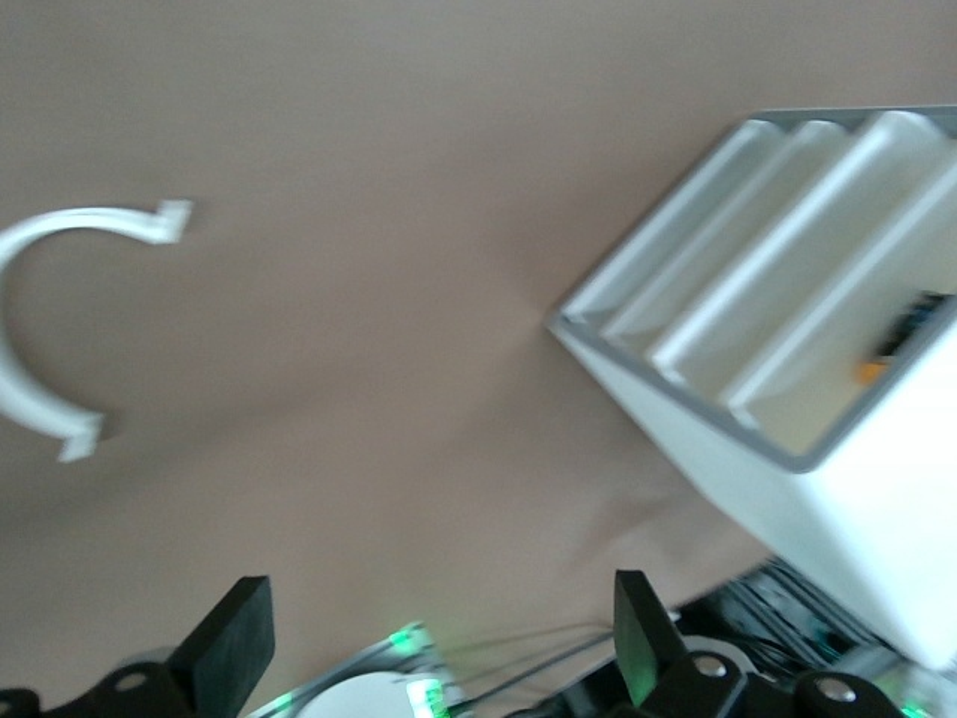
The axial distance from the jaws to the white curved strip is 22.5 cm.
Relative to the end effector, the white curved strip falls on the left.
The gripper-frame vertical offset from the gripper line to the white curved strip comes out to 1.7 cm up.
